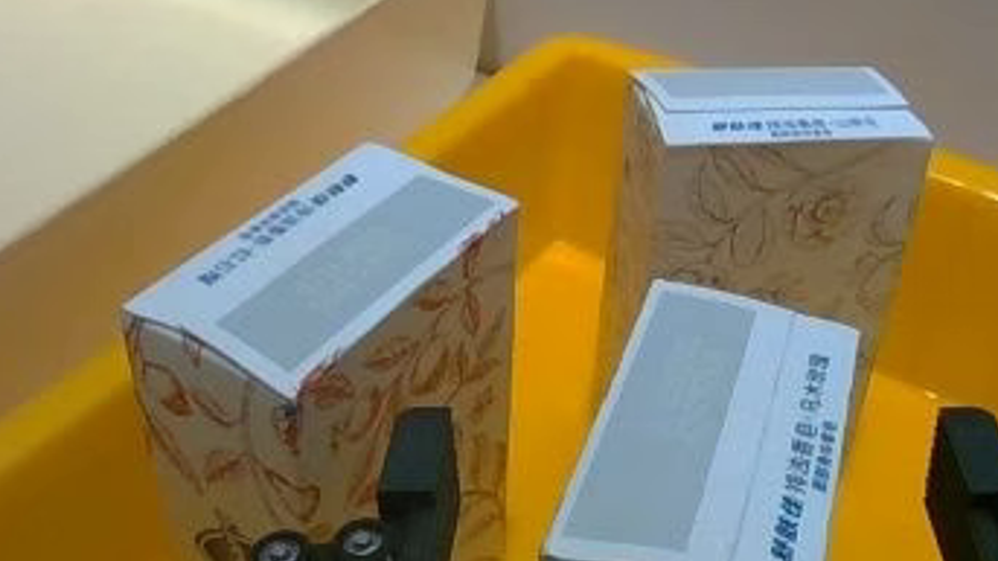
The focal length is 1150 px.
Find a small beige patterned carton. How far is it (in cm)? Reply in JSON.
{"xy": [353, 306], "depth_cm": 17.7}
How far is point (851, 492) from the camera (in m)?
0.294
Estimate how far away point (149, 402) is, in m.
0.182
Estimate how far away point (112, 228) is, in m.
0.243
